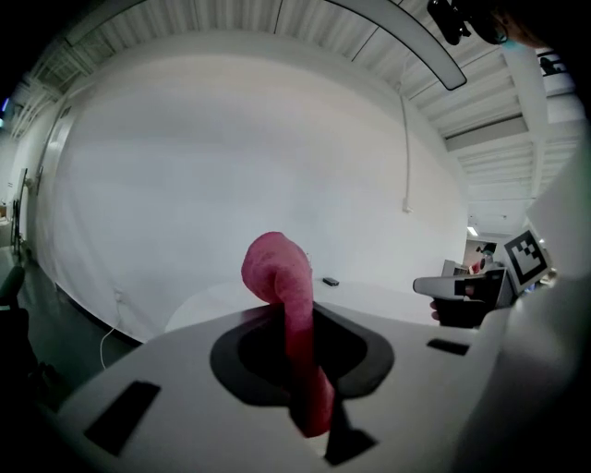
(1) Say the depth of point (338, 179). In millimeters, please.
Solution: 671
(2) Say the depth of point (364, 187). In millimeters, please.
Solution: 715
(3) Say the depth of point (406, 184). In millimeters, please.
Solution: 810
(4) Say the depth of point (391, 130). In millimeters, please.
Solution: 743
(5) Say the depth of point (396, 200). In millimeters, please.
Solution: 791
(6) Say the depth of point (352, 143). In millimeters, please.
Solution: 672
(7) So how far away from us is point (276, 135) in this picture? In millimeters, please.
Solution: 572
